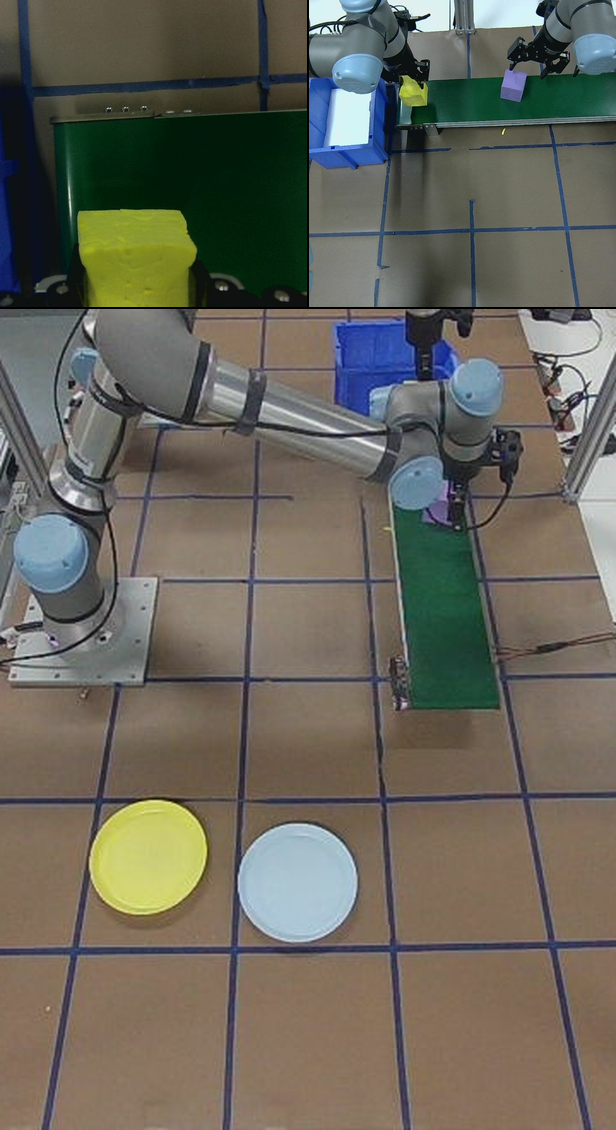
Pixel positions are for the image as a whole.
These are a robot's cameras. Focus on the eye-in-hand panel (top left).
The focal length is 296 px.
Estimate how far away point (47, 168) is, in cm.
27.1
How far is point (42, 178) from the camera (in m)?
0.271
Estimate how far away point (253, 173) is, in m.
0.221
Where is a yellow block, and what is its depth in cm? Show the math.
Position in the image: (133, 256)
Edge pixels: (80, 258), (195, 258)
Size in pixels = 195 - 80 = 115 px
Actual size ≈ 5.1 cm
Distance from the camera = focal length * actual size / size in pixels = 296 * 5.1 / 115 = 13.1 cm
